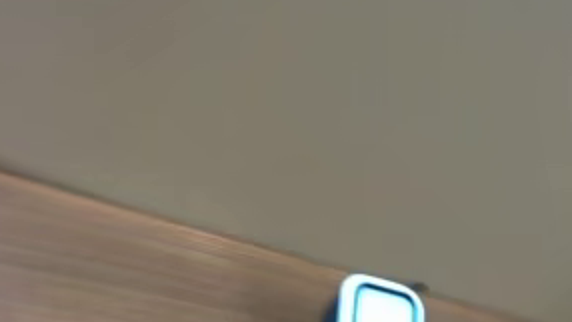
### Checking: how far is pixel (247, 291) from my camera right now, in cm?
66.8 cm

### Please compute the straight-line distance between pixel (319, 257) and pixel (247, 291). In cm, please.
10.4 cm

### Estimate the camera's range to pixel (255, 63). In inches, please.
22.6 in

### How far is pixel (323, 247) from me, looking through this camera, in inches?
28.4 in

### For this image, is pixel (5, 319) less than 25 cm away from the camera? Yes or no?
No

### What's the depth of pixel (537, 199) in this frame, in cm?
66.2 cm

